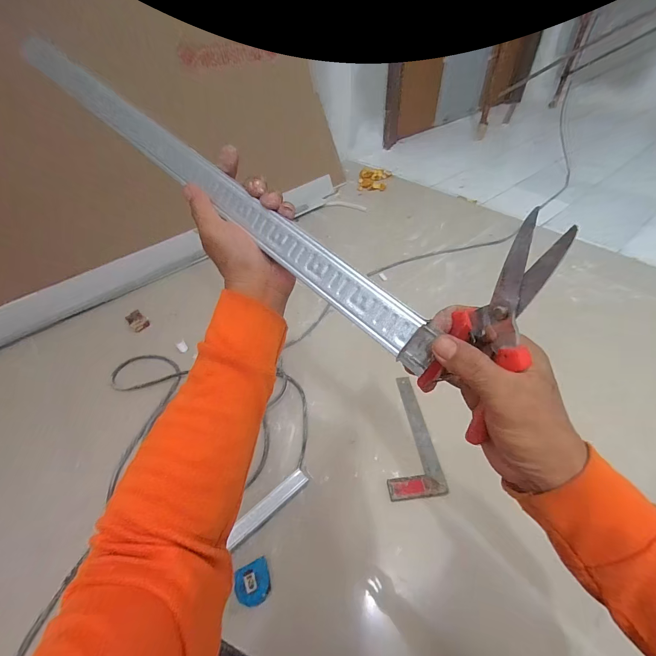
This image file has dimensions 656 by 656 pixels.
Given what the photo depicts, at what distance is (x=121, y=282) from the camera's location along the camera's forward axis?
1165 mm

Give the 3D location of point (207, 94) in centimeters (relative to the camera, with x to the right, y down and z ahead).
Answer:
(-43.9, -85.3, 120.7)

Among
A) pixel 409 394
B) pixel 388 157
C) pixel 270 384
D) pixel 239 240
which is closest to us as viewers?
pixel 239 240

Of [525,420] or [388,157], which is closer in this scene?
[525,420]

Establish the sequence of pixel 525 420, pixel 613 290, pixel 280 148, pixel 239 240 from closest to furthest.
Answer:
pixel 525 420 < pixel 239 240 < pixel 613 290 < pixel 280 148

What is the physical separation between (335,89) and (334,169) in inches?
16.29

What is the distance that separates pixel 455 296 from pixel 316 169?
93.1cm

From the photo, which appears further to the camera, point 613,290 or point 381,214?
point 381,214

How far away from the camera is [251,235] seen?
294mm

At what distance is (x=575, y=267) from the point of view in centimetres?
119.5

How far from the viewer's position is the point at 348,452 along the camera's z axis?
75.1cm

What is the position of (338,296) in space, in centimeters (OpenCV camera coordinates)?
(0.9, -2.6, 26.6)

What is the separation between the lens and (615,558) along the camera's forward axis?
20.1 cm

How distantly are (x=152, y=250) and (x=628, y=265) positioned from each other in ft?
5.40

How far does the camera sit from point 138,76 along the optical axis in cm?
104.3

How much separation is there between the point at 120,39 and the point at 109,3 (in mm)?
81

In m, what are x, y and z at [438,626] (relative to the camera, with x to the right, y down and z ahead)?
(0.182, 0.490, 0.542)

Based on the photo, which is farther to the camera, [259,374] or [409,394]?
[409,394]

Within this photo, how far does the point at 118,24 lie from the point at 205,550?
4.461ft

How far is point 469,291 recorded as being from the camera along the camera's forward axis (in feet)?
3.71

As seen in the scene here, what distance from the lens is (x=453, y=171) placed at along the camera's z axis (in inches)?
71.65

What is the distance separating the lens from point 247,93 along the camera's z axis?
128.5 centimetres

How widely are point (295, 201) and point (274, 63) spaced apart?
1.652 feet
